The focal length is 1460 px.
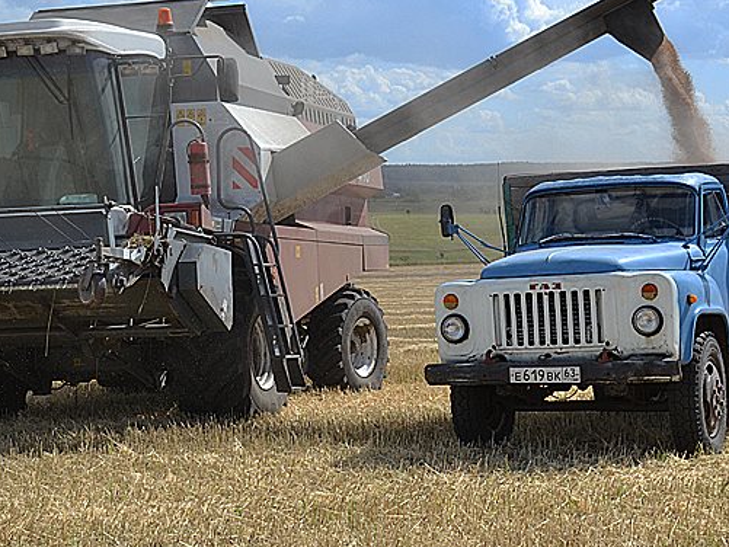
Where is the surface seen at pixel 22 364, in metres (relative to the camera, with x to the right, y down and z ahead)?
(-2.81, 0.75, 11.96)

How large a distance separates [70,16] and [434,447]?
6562 millimetres

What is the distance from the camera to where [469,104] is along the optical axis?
543 inches

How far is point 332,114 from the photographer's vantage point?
16516 mm

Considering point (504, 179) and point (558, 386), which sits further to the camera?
point (504, 179)

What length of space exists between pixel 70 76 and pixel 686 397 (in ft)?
17.6

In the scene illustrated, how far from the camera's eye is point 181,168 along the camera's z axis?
40.6ft

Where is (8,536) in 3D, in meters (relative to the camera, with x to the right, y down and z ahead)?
(-1.77, 1.30, 7.25)

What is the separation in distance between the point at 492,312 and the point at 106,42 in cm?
398

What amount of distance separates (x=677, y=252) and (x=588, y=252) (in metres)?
0.61

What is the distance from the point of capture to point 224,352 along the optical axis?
1168 centimetres

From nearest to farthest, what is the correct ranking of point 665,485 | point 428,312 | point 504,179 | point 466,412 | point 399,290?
point 665,485
point 466,412
point 504,179
point 428,312
point 399,290

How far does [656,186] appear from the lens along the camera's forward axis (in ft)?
34.9

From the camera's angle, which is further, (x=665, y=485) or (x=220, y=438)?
(x=220, y=438)

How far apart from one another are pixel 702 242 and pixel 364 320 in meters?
5.71

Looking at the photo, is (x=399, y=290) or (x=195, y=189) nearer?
(x=195, y=189)

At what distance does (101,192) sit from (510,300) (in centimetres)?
354

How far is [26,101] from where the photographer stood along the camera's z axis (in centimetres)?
1158

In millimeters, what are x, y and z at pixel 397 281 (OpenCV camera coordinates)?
(1138, 270, 49954)

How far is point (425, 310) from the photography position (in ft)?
106

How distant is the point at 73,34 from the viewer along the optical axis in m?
11.3

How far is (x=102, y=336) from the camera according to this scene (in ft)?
35.4

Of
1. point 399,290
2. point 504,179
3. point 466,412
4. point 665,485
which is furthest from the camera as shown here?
point 399,290
